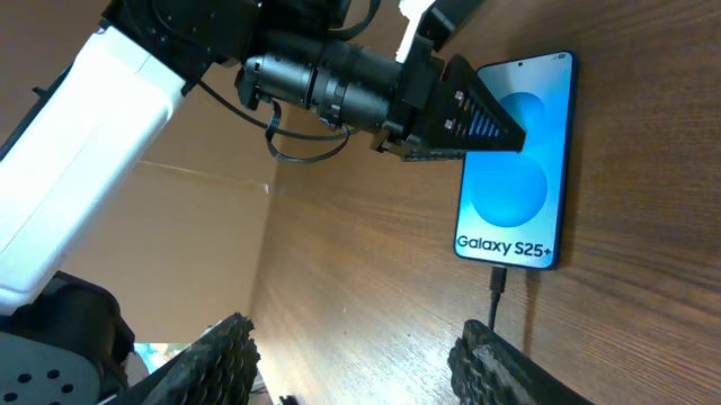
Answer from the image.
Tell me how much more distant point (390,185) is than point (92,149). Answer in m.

~0.236 meters.

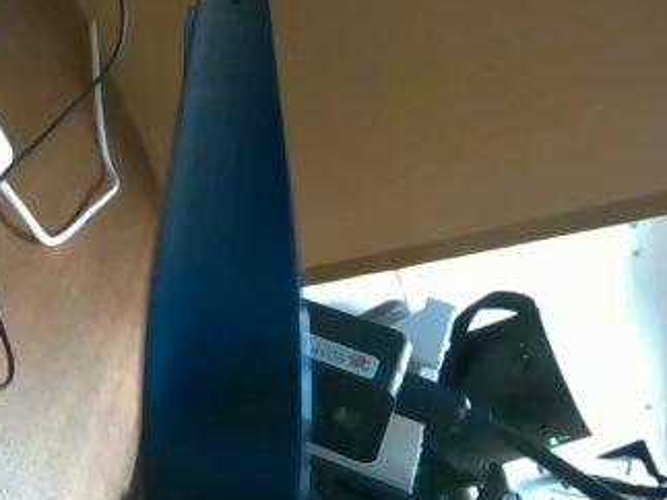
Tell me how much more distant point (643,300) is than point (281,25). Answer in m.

~2.090 meters.

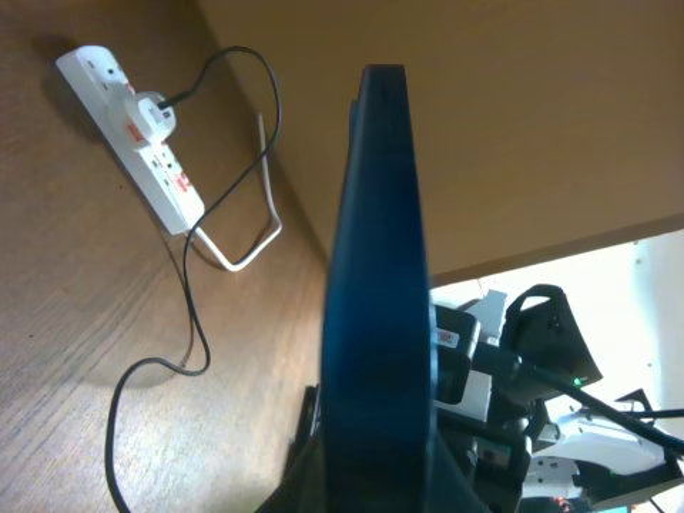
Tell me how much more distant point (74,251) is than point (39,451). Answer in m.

~0.081 meters.

